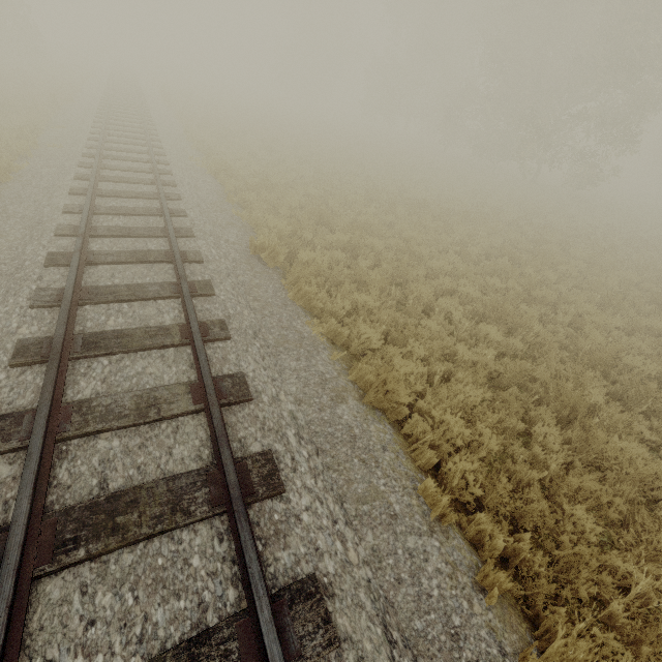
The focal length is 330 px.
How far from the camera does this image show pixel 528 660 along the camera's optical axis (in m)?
2.69

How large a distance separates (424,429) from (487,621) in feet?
7.45

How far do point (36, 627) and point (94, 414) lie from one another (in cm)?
177

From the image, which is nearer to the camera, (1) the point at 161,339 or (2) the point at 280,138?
(1) the point at 161,339

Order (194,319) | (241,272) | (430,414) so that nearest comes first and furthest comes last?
(194,319)
(430,414)
(241,272)

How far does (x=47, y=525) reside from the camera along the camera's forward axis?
265 centimetres

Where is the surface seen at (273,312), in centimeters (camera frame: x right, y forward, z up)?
(-103, 596, 33)

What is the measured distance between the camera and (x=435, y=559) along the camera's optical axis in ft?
10.6

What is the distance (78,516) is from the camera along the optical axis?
2748 mm

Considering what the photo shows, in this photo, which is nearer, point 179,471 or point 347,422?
point 179,471

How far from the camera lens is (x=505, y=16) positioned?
24.6 metres

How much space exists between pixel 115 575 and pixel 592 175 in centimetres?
3280

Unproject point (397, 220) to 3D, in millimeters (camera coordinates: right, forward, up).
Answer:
(2603, 12914, 4298)

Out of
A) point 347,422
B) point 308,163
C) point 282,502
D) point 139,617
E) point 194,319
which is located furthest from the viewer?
point 308,163

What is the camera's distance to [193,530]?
2881 mm

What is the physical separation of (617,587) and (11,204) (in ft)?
40.8

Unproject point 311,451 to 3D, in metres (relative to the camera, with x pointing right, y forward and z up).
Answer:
(-0.22, 3.83, -1.39)

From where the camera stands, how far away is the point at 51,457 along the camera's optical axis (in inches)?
120

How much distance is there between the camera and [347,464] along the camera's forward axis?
383 centimetres

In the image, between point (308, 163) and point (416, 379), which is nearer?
point (416, 379)
